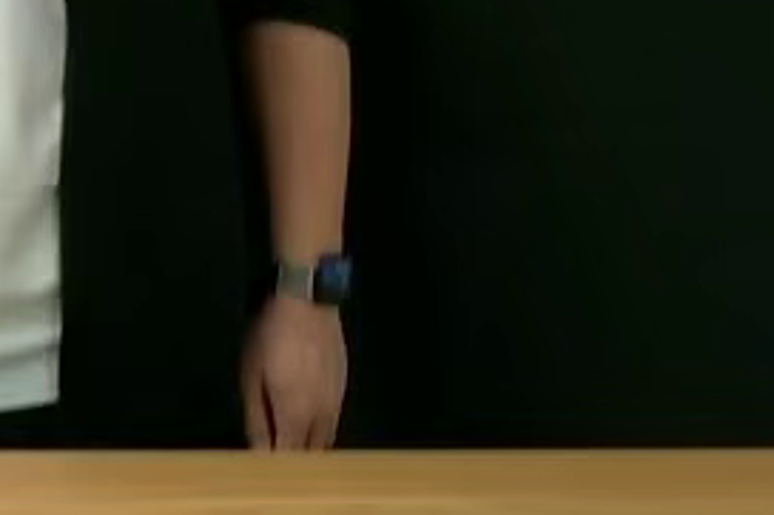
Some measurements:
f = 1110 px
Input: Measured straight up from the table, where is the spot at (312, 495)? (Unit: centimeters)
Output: Approximately 0.0 cm
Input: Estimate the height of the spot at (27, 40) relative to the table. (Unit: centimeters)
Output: Approximately 25.0 cm
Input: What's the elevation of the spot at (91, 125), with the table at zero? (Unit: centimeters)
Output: Approximately 19.8 cm
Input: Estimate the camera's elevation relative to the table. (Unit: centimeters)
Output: Approximately 34.9 cm
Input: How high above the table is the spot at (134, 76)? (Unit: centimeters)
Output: Approximately 22.8 cm
